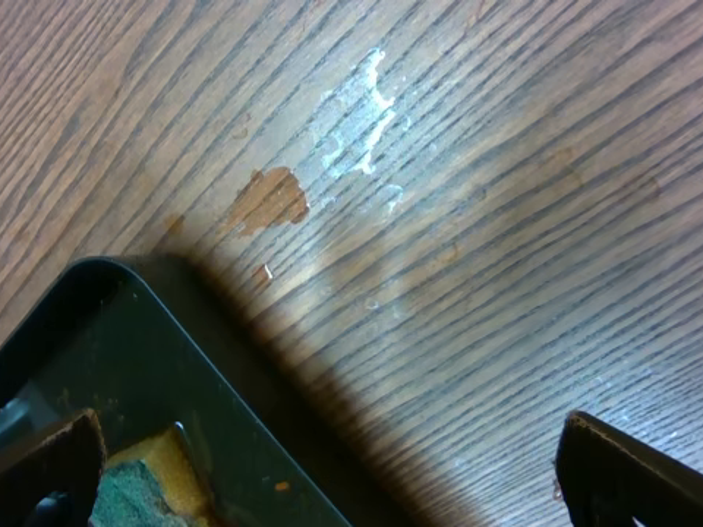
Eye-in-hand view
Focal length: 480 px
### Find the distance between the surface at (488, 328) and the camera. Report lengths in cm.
18.6 cm

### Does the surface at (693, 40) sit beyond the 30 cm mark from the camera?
No

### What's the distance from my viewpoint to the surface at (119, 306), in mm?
214 mm

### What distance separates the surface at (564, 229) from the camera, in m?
0.172 m

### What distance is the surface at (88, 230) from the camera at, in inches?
8.4 in

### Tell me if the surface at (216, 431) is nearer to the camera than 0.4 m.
Yes

